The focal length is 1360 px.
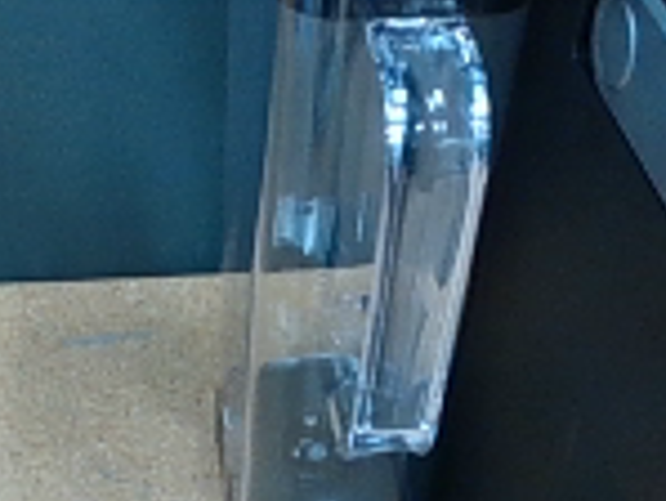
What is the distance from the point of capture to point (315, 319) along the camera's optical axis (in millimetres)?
450

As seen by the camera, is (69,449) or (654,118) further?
(69,449)

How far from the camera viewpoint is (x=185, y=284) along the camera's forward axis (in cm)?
70.1

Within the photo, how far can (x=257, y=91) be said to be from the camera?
0.423 metres

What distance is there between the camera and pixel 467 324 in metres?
0.478

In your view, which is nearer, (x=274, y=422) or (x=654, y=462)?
(x=654, y=462)

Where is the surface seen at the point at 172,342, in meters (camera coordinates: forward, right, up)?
(0.666, -0.079, -0.045)

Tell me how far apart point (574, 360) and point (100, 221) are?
0.355 m

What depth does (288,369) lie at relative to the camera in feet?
1.533

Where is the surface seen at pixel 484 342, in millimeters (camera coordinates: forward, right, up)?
(462, 51, -31)

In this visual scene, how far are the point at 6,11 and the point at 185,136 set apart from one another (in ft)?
0.344

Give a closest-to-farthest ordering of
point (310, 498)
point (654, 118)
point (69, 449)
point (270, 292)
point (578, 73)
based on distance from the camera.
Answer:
point (654, 118), point (578, 73), point (270, 292), point (310, 498), point (69, 449)

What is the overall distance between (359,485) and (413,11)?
207 mm

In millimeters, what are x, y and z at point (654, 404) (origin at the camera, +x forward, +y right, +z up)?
(339, 78, -38)

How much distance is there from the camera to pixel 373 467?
0.509m

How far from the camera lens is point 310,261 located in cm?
43.3

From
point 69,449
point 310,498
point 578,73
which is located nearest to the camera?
point 578,73

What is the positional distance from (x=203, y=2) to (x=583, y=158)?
29.5 centimetres

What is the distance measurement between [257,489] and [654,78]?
0.246m

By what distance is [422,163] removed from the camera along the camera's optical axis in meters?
0.364

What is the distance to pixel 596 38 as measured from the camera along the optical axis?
1.183 feet

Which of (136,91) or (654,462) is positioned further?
(136,91)

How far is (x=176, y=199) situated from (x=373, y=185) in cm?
32.3
